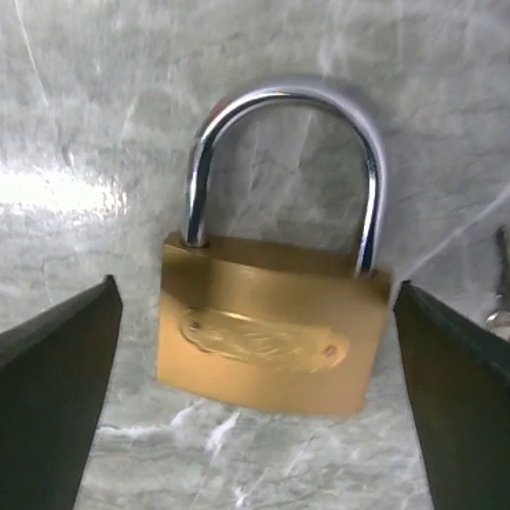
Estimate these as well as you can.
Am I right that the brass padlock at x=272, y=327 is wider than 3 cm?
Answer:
Yep
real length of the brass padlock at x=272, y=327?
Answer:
Estimated 0.101 m.
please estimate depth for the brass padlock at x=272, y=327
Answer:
Approximately 0.158 m.
